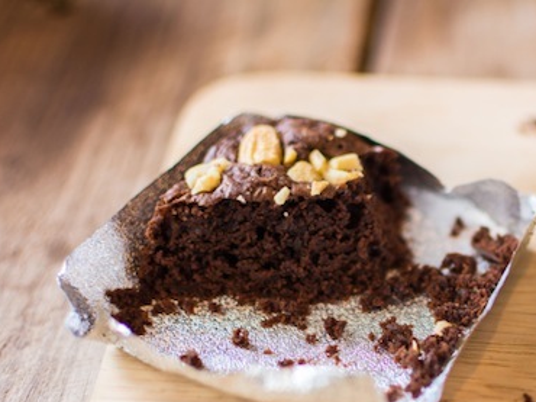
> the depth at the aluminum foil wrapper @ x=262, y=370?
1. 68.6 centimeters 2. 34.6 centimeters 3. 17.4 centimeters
2. 34.6 centimeters
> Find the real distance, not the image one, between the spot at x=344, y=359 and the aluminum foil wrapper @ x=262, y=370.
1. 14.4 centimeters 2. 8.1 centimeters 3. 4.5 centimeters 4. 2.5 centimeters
4. 2.5 centimeters
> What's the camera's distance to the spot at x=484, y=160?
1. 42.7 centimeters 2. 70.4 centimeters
1. 42.7 centimeters
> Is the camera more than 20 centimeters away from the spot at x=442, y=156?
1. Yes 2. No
1. Yes
